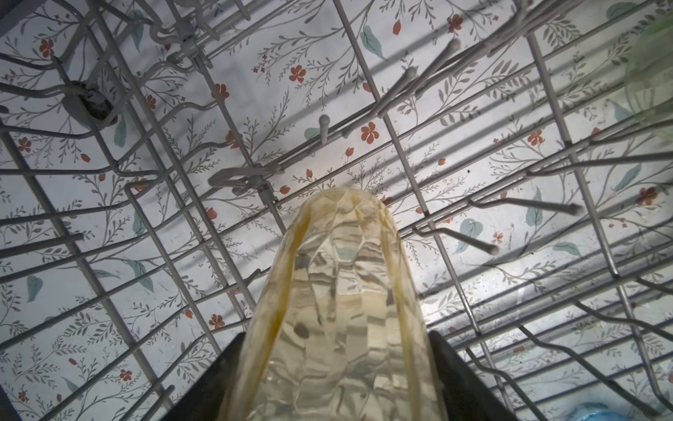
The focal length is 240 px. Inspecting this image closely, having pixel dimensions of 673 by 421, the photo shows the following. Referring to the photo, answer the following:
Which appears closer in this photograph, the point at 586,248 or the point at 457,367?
the point at 457,367

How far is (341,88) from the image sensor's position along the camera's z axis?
0.682 ft

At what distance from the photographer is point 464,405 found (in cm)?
6.8

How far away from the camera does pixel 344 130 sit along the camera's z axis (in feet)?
0.695

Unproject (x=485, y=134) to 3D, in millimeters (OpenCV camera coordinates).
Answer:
(129, -61, 204)

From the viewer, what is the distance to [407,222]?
0.219 m

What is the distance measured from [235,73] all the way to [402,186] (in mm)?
179

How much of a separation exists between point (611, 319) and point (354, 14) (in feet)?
1.126

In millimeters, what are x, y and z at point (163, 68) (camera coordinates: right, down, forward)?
(-160, -122, 217)

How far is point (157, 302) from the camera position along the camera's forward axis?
0.248 m

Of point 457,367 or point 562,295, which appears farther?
point 562,295

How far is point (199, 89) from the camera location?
21.7 centimetres

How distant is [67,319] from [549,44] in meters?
0.533

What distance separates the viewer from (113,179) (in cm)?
23.5

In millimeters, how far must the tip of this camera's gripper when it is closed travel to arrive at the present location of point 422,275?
153

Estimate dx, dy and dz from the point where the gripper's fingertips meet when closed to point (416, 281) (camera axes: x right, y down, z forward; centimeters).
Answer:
(7.6, 1.3, 13.0)

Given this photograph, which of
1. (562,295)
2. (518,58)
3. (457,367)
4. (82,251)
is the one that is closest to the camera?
(457,367)

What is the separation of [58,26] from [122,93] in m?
0.081

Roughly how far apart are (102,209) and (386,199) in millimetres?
284

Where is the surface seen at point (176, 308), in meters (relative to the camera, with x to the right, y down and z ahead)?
(-0.168, 0.097, 0.247)

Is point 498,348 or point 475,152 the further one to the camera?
point 498,348

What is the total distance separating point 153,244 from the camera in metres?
0.241

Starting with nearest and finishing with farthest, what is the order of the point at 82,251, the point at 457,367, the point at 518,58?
the point at 457,367 < the point at 518,58 < the point at 82,251

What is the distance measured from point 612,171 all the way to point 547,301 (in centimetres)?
12.0

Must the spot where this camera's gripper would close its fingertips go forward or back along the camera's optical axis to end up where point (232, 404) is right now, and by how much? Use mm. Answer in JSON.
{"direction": "back", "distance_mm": 38}

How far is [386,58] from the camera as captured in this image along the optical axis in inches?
7.96

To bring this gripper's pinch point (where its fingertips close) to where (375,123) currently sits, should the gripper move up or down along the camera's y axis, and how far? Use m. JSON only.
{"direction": "up", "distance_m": 0.123}
